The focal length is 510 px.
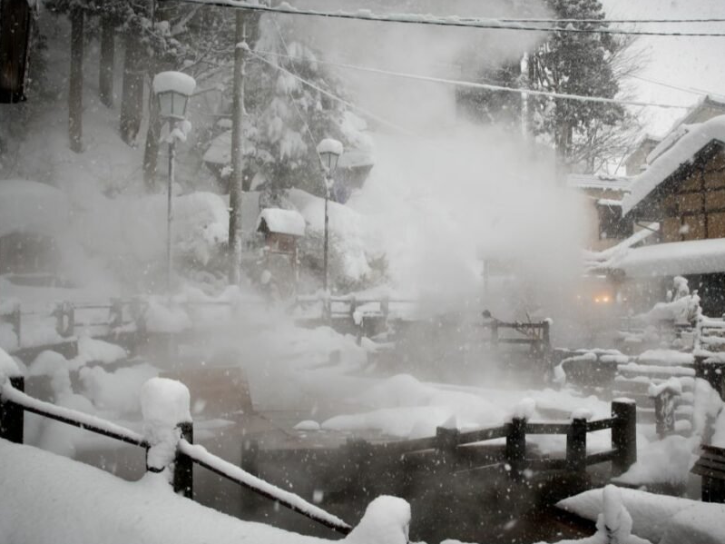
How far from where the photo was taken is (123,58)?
32299mm

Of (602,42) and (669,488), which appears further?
(602,42)

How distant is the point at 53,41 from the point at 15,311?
79.8 ft

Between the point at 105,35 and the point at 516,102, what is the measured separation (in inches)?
1053

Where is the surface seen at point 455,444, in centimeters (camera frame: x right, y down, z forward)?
(116, 213, 619)

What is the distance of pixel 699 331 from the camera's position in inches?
570

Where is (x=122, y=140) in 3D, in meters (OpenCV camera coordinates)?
(-13.34, -7.38, 29.62)

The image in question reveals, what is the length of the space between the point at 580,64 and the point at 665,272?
17443 mm

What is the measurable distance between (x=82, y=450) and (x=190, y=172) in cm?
2372

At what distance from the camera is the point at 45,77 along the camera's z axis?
91.4ft

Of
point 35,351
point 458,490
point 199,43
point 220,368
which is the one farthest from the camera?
point 199,43

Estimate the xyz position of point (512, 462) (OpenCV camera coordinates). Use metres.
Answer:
(1.96, 2.49, 6.49)

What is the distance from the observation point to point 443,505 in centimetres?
596

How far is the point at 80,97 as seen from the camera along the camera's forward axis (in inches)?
1093

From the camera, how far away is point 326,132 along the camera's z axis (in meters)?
27.7

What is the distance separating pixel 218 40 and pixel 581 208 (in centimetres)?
2303

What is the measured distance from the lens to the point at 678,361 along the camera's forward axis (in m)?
13.8

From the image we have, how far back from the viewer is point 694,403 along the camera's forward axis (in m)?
10.3

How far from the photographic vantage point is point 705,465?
5.31 meters

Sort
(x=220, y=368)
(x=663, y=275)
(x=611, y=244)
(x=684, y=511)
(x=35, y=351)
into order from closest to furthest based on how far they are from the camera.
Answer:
(x=684, y=511) → (x=220, y=368) → (x=35, y=351) → (x=663, y=275) → (x=611, y=244)

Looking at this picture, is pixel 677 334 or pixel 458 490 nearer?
pixel 458 490

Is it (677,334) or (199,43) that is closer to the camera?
(677,334)

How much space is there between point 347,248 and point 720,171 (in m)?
17.7
